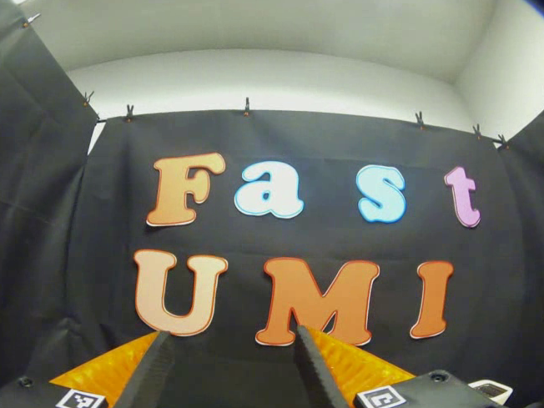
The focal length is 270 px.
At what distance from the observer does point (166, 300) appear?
56.1 cm

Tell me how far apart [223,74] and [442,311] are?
4.499 feet

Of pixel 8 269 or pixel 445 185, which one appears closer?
pixel 8 269

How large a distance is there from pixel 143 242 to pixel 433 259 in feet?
2.453

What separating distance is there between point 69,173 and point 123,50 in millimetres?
1402

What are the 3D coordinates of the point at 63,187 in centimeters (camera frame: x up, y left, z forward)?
(6.6, 61.0, 61.4)

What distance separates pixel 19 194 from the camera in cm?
45.8

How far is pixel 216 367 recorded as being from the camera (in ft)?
1.636

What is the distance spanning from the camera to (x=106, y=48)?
1.294 meters

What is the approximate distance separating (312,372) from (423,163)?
29.88 inches

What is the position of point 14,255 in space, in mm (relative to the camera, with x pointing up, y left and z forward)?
(-141, 627, 415)

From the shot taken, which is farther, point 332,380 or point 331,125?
point 331,125

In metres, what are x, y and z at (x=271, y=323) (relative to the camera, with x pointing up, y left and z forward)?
(-0.298, -0.008, 0.537)

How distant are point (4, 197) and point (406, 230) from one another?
3.348 ft

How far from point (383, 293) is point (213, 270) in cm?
41.1

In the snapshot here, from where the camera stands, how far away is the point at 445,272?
552 mm

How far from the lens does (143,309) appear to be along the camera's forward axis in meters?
0.551

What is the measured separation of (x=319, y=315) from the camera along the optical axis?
542mm

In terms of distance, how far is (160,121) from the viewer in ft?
2.500

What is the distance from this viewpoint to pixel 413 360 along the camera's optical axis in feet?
1.637

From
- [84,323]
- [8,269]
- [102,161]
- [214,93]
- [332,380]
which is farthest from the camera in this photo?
[214,93]

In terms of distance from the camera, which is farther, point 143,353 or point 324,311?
point 324,311

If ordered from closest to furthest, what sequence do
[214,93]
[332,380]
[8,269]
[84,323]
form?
[332,380] → [8,269] → [84,323] → [214,93]
